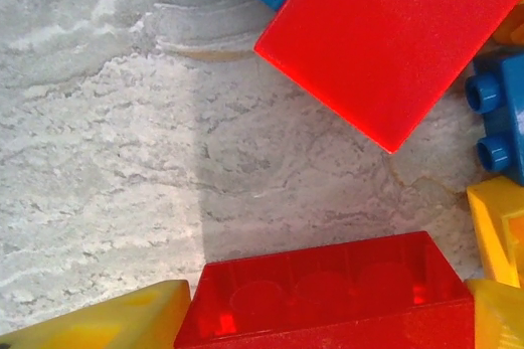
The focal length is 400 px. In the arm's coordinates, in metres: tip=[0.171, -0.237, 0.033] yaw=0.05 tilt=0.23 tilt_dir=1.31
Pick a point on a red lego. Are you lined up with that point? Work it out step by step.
Red lego: pixel (325, 320)
Going straight down, the gripper lands at: (325, 302)
Gap right in the image: about -0.001 m
Gap up in the image: about 0.004 m
Image right, in the arm's axes = (cos(yaw), sin(yaw)) = (cos(0.05), sin(0.05)) = (0.999, 0.050)
Image up, in the arm's axes = (-sin(yaw), cos(yaw)) = (-0.050, 0.999)
Move = gap right * image right + gap up * image up = -0.001 * (0.999, 0.050) + 0.004 * (-0.050, 0.999) = (-0.001, 0.004) m
Goal = tip + move = (0.171, -0.237) + (-0.001, 0.004) = (0.170, -0.233) m
Length of the move = sqrt((-0.001)^2 + 0.004^2) = 0.004 m
Lined up (within 0.02 m)? 0.004 < 0.02, so yes
